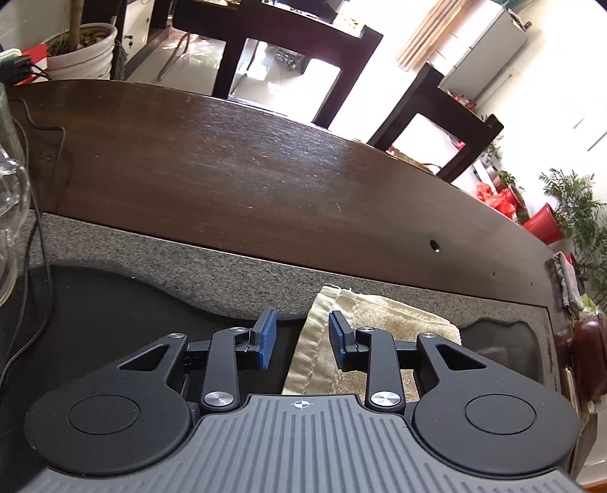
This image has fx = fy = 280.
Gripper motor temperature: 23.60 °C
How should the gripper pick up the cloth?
Pinch a raised fold and lift
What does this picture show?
A two-fingered gripper is over a dark wooden table with a grey and black surface and a cream cloth on it, with dark chairs and potted plants beyond.
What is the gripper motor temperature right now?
The gripper motor temperature is 23.60 °C.
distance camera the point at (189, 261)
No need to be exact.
It's about 20 cm away.
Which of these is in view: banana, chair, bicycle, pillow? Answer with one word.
Chair
